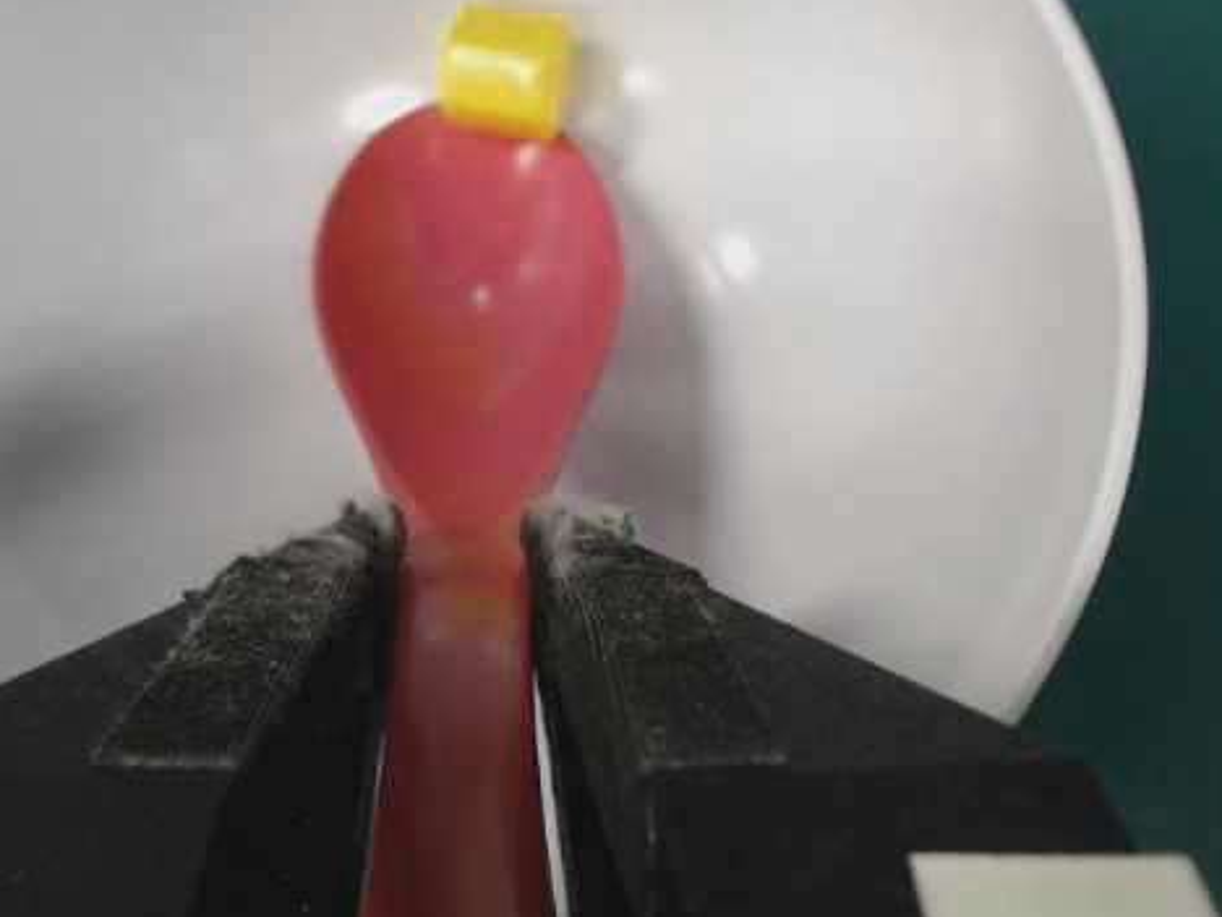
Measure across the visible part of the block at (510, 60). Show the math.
Real span ≈ 1.6 cm
Opposite edges: (493, 131), (523, 7)
Apparent span = √((523 − 493)² + (131 − 7)²) = 128 px
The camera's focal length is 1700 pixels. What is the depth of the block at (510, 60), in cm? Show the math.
Distance from the camera = focal length × real span / apparent span = 1700 × 1.6 / 128 = 21.2 cm
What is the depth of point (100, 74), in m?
0.217
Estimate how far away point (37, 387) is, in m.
0.217
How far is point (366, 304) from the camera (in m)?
0.195
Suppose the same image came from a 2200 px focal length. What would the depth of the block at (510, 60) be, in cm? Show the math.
Distance from the camera = focal length × real span / apparent span = 2200 × 1.6 / 128 = 27.5 cm
